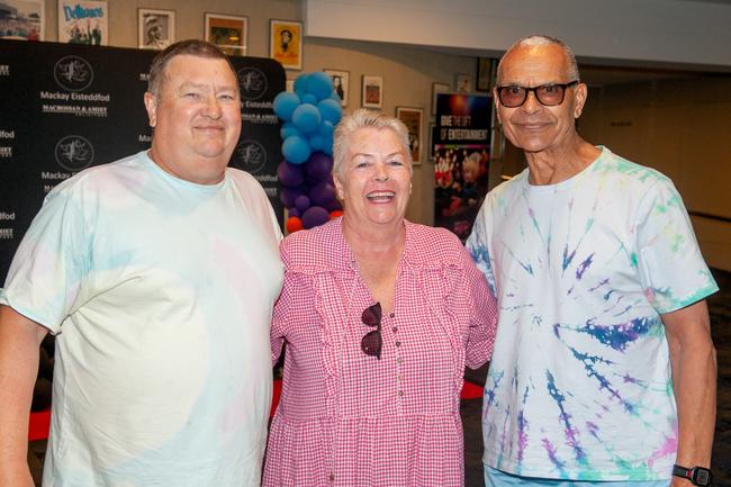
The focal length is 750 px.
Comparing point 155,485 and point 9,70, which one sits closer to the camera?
point 155,485

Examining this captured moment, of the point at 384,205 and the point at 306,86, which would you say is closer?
the point at 384,205

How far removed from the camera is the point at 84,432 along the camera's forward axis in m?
1.72

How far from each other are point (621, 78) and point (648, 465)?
10.9 metres

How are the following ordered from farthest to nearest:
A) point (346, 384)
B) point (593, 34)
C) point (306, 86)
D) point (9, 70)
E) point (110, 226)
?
1. point (593, 34)
2. point (306, 86)
3. point (9, 70)
4. point (346, 384)
5. point (110, 226)

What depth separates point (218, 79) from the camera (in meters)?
1.82

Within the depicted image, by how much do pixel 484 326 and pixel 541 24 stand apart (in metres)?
6.76

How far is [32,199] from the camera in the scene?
455 cm

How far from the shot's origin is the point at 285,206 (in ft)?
17.8

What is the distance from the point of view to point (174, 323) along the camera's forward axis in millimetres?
1701

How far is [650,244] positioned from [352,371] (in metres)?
0.82

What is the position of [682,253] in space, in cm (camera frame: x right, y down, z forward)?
(77, 2, 183)

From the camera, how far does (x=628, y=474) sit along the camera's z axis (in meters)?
1.93

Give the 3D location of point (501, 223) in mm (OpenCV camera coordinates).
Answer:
(395, -59, 2182)

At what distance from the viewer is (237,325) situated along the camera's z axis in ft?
5.88

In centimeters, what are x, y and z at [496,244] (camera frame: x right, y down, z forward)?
(38, 0, 218)

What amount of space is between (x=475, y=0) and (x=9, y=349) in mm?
7114

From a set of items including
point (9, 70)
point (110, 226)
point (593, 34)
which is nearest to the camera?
point (110, 226)

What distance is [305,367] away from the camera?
201cm

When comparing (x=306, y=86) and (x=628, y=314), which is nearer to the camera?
(x=628, y=314)

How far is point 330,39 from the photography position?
7.38 metres

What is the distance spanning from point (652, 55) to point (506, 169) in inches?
104

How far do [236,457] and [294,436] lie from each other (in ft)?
0.81
